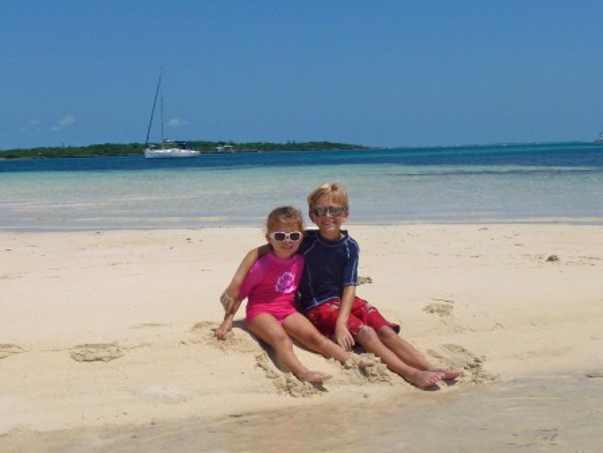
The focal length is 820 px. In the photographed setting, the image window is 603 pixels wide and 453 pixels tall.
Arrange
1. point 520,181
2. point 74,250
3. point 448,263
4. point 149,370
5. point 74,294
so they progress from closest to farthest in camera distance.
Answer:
1. point 149,370
2. point 74,294
3. point 448,263
4. point 74,250
5. point 520,181

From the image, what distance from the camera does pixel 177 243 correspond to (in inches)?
408

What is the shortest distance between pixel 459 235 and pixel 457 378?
6.13 m

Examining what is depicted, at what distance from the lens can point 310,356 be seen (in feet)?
16.0

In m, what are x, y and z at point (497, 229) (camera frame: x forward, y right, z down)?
(11.41, 2.71, 0.05)

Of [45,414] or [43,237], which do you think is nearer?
[45,414]

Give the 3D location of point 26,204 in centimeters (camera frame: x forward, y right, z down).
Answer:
(2025, -678, -55)

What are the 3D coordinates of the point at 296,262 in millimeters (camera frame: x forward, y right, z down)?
(5089, -34, 222)

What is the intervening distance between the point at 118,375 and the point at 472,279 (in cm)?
336

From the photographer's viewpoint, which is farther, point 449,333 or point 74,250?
point 74,250

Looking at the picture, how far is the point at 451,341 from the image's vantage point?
17.7ft

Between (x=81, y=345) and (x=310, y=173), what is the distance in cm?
3388

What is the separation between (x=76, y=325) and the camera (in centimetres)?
523

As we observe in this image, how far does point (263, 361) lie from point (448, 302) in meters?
1.73

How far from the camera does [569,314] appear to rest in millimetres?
5878

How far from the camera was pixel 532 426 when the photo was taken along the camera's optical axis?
394 cm

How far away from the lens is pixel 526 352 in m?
5.25

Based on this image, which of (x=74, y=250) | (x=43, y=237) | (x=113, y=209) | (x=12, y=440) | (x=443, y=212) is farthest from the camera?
(x=113, y=209)

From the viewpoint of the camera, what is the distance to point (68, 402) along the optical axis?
4292 millimetres

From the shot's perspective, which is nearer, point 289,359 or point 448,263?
point 289,359

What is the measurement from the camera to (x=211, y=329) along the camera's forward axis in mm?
5155

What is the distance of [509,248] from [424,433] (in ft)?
18.3

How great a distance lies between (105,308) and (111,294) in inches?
19.3
